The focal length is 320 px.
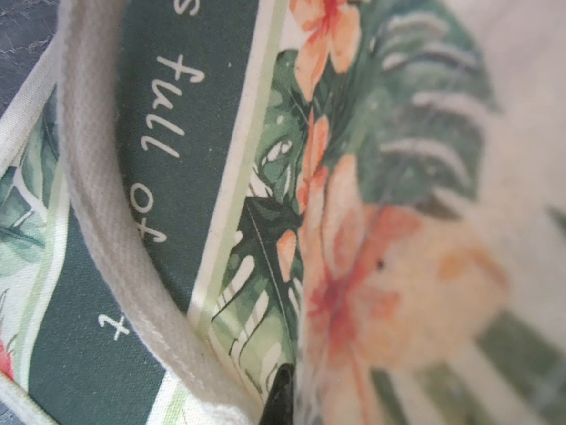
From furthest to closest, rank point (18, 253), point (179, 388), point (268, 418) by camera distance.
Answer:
1. point (18, 253)
2. point (179, 388)
3. point (268, 418)

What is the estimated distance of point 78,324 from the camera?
6.83 inches

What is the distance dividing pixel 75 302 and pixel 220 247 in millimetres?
93

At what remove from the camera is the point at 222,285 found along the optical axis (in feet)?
0.458

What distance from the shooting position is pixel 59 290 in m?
0.180

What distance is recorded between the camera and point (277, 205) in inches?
4.96

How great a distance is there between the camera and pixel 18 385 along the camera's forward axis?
209 millimetres

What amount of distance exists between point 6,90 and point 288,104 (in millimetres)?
219

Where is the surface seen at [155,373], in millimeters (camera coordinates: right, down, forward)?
(-59, 71, 158)

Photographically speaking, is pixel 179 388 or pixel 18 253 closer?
pixel 179 388

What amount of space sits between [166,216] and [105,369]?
3.29 inches

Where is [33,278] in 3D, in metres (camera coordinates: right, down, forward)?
(-0.137, 0.034, 0.189)

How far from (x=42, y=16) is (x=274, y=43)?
0.204m

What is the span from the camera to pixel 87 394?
0.175m

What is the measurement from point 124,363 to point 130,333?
0.56 inches

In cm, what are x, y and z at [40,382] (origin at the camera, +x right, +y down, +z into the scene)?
(-13.5, 8.9, 19.4)

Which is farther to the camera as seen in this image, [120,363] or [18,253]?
[18,253]

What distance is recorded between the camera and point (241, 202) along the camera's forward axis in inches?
5.17

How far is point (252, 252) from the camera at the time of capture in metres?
0.135

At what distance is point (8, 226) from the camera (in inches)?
8.03

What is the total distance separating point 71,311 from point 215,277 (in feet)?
0.293

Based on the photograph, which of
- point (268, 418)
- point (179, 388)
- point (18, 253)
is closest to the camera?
point (268, 418)
